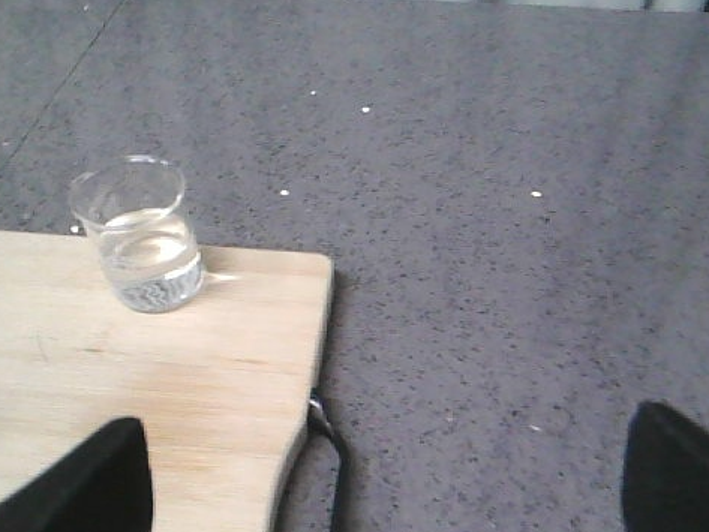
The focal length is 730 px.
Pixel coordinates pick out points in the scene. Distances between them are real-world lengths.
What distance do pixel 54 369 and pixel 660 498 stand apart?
0.975 ft

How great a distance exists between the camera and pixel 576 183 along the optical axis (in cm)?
45.0

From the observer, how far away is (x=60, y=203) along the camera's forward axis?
0.446 meters

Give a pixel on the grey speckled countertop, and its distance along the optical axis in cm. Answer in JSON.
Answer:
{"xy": [538, 189], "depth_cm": 44.6}

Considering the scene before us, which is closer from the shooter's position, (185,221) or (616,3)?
(185,221)

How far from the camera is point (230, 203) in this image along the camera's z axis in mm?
443

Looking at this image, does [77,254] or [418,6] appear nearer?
[77,254]

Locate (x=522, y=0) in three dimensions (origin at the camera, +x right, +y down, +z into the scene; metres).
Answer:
(0.143, -0.226, 0.620)

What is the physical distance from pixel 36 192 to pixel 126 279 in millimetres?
146

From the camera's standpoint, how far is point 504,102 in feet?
1.681

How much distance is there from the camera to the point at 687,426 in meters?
0.101

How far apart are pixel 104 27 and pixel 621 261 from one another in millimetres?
434

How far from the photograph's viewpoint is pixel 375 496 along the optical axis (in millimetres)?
312

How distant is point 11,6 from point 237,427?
0.467m

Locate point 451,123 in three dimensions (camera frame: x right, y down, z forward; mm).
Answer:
(66, -97, 496)

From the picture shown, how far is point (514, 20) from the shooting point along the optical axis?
1.942ft

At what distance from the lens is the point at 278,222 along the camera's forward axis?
431 millimetres

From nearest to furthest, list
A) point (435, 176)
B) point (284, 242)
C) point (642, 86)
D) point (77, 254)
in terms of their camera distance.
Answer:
1. point (77, 254)
2. point (284, 242)
3. point (435, 176)
4. point (642, 86)
